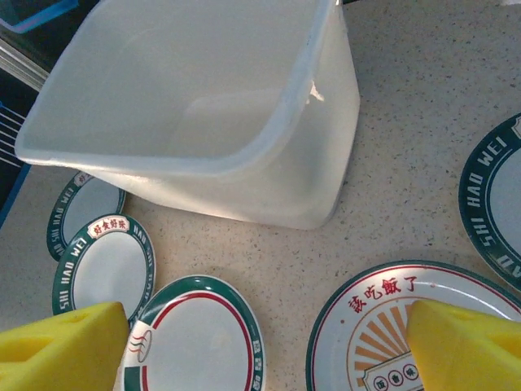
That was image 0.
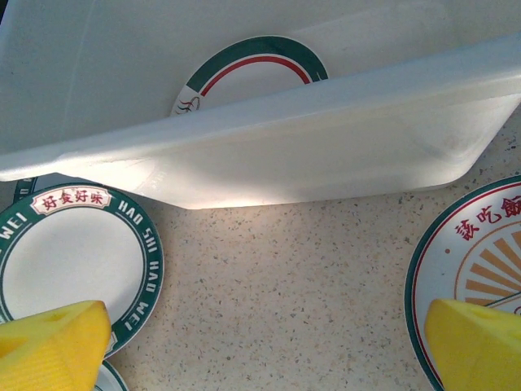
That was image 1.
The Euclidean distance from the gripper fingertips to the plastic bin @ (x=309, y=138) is 8.2 cm.
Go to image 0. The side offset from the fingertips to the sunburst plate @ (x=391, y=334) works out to 10.5 cm right.
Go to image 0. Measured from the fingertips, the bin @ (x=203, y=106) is 43.0 cm away.
